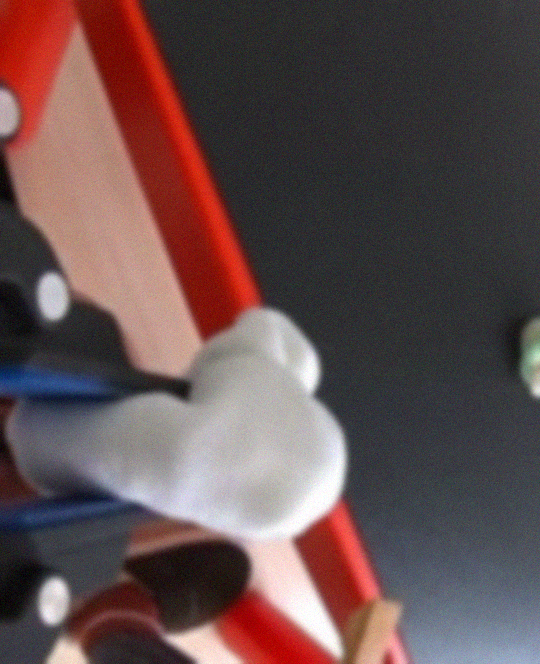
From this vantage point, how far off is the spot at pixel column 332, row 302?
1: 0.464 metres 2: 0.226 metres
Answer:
2: 0.226 metres
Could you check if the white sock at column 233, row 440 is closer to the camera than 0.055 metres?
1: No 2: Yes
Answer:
1: No
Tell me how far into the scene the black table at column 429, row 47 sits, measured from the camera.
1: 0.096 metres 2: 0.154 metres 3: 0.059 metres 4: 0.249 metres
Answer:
4: 0.249 metres
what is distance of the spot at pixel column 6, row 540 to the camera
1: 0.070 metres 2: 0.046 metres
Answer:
1: 0.070 metres
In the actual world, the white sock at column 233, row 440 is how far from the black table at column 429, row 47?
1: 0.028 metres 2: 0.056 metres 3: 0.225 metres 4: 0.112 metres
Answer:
3: 0.225 metres
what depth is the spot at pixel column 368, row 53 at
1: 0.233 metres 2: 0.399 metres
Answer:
1: 0.233 metres
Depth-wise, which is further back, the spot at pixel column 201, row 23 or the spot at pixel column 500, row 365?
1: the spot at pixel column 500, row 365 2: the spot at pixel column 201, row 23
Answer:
1: the spot at pixel column 500, row 365
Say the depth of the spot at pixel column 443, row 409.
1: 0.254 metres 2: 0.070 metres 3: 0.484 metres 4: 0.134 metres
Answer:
1: 0.254 metres
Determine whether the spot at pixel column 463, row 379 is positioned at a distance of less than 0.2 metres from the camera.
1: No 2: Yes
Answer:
1: No
